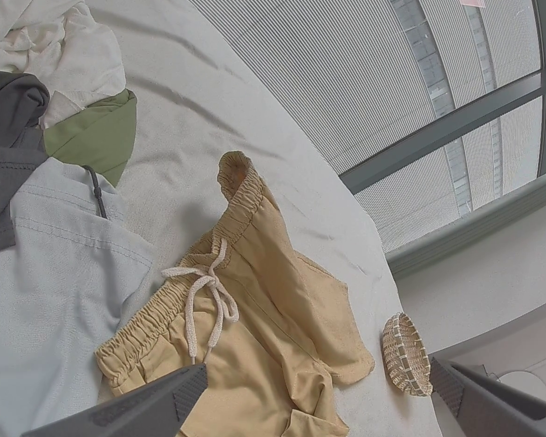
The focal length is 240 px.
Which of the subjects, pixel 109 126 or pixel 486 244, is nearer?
pixel 109 126

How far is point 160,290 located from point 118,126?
0.616 ft

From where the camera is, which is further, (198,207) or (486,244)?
(486,244)

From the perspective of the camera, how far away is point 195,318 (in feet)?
0.724

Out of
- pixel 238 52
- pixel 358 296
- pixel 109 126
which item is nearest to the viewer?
pixel 109 126

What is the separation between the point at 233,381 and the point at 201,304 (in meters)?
0.089

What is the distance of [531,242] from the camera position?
1281 millimetres

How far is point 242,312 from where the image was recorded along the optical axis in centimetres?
27.1

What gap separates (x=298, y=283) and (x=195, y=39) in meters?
0.715

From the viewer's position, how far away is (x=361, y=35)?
96.1 centimetres

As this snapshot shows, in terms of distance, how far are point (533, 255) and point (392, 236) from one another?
124.3 centimetres

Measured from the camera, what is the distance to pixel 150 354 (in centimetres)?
16.8

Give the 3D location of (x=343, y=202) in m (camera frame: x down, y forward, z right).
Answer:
(-0.074, 1.065, 0.318)

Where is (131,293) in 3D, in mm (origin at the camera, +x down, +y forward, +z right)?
(60, 187, -122)

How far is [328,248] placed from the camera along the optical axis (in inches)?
24.85

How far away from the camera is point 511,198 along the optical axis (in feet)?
4.434

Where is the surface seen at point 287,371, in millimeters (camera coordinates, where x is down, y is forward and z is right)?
(186, 260, 13)

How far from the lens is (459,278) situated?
63.16 inches

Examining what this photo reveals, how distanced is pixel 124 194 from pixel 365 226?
3.874 ft

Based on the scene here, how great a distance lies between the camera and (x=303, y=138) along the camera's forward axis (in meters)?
1.057

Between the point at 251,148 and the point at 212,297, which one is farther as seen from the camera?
the point at 251,148

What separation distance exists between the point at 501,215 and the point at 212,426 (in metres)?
2.305

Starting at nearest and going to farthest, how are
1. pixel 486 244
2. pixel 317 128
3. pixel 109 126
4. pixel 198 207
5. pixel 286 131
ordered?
pixel 109 126 < pixel 198 207 < pixel 286 131 < pixel 317 128 < pixel 486 244
